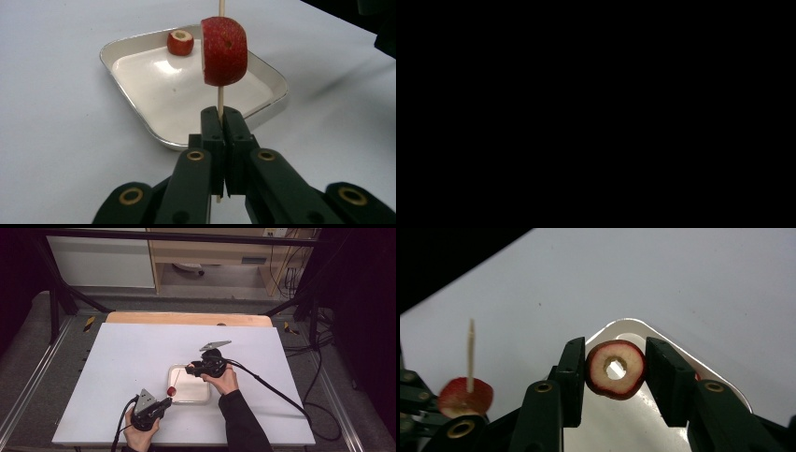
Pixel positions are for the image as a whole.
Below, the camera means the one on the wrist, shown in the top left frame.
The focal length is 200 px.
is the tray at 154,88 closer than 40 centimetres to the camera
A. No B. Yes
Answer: B
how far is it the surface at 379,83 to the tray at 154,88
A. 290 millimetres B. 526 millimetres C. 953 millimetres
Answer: A
